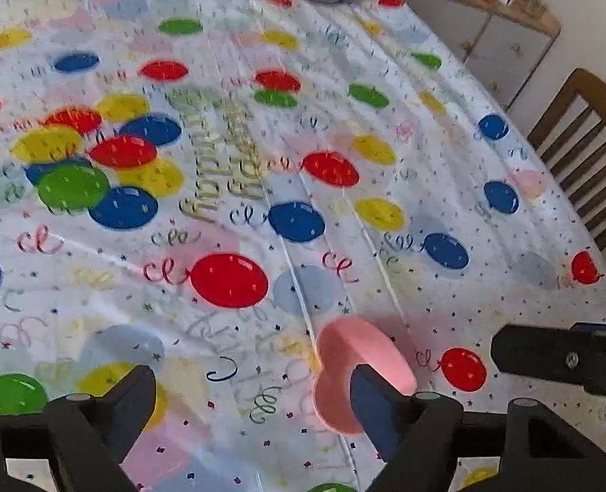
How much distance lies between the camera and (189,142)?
1.172 ft

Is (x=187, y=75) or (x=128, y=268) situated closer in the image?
(x=128, y=268)

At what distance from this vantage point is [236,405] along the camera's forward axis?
0.248 m

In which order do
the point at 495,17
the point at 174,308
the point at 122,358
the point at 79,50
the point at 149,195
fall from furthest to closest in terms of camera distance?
1. the point at 495,17
2. the point at 79,50
3. the point at 149,195
4. the point at 174,308
5. the point at 122,358

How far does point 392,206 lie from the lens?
0.386 metres

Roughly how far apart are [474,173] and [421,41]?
0.269m

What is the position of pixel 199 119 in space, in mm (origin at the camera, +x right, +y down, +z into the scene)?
(-88, -111, 375)

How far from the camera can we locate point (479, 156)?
0.490 meters

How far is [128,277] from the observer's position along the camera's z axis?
0.273 meters

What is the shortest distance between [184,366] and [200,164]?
16.4 cm

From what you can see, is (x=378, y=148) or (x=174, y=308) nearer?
(x=174, y=308)

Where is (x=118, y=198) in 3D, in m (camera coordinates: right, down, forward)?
(-0.132, -0.035, 0.304)

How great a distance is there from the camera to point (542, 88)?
1129 millimetres

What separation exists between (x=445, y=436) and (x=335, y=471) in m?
0.188

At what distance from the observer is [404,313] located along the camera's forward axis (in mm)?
326

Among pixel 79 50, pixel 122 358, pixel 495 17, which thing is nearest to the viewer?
pixel 122 358

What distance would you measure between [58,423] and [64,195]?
0.256m

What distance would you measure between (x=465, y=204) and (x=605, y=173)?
2.674 ft

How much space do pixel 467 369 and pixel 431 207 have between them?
15.6cm

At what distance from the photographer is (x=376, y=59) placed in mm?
539

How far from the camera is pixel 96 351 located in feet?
0.783

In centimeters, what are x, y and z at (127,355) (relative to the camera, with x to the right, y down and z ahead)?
(-10.2, 6.4, 24.4)

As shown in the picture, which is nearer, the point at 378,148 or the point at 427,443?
the point at 427,443
